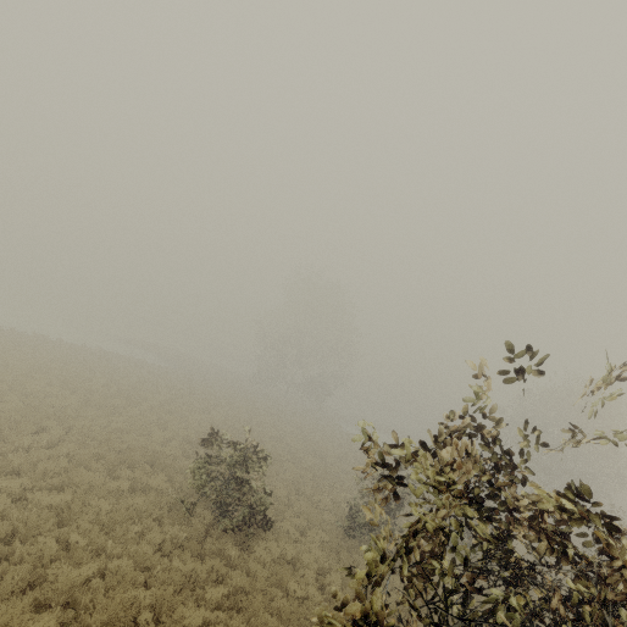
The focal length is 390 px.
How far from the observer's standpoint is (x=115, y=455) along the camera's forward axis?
14.3 metres

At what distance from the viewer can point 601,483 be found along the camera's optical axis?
33887 millimetres

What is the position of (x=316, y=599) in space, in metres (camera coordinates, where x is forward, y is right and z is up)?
(9.79, 0.08, -7.60)

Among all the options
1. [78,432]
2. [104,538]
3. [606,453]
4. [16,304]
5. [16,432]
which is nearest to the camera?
[104,538]

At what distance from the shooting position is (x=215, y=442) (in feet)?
40.0

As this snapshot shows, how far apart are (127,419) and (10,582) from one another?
11975 millimetres

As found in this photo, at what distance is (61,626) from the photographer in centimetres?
680

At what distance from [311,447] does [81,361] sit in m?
17.9

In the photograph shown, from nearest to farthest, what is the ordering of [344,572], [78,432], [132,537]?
[132,537] < [344,572] < [78,432]

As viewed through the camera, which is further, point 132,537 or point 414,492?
point 132,537

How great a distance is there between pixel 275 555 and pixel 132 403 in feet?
47.1

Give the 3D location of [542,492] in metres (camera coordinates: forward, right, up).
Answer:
(3.14, 1.93, -1.52)

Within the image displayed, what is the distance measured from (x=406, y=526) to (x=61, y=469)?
12.1 m

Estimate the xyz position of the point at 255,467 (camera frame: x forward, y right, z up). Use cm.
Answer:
(1224, -185, -501)

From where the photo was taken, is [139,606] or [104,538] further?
[104,538]

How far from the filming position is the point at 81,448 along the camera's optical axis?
13.6m

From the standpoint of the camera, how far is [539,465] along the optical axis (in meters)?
32.5

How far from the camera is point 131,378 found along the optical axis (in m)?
28.9

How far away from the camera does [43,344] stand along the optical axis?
28297 mm

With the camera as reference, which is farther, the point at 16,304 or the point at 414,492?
the point at 16,304

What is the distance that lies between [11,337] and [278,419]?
21226 millimetres
